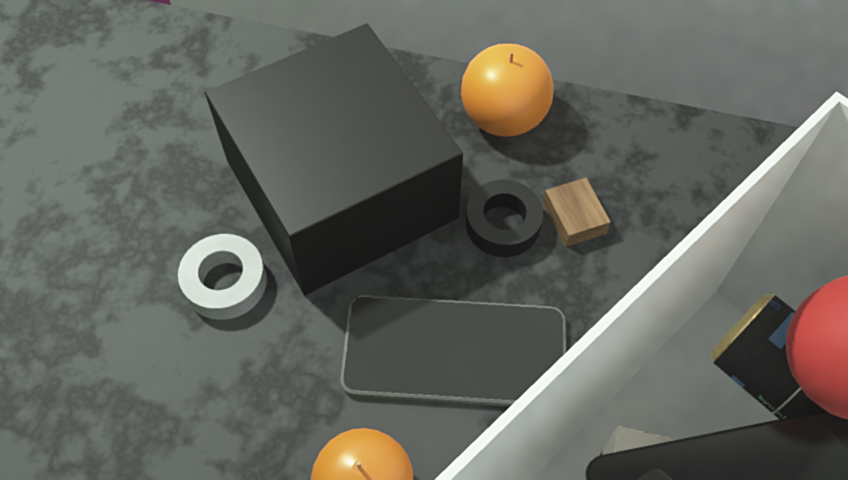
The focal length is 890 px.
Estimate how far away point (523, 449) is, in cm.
45.3
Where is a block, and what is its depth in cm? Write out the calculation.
Position in the image: (576, 212)
Edges: (563, 185), (589, 238)
Size in pixels = √((589 − 563)² + (238 − 185)²) = 59 px
Physical size ≈ 4.5 cm
Depth = focal length × physical size ÷ size in pixels = 890 × 4.5 ÷ 59 = 67.9 cm
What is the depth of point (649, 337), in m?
0.530
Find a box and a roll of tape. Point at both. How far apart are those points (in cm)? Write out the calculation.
Box: pixel (338, 155), depth ≈ 59.7 cm
Roll of tape: pixel (509, 199), depth ≈ 66.9 cm
Gap across the image ≈ 12.5 cm
Depth gap = 66.9 − 59.7 = 7.2 cm
Distance = √(gap across the image² + depth gap²) = √(12.5² + 7.2²) = 14.4 cm
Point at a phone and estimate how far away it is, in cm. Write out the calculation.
Position in the image: (448, 349)
Edges: (451, 402), (457, 301)
Size in pixels = √((457 − 451)² + (402 − 301)²) = 101 px
Physical size ≈ 7.3 cm
Depth = focal length × physical size ÷ size in pixels = 890 × 7.3 ÷ 101 = 64.3 cm
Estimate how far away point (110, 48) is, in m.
0.757
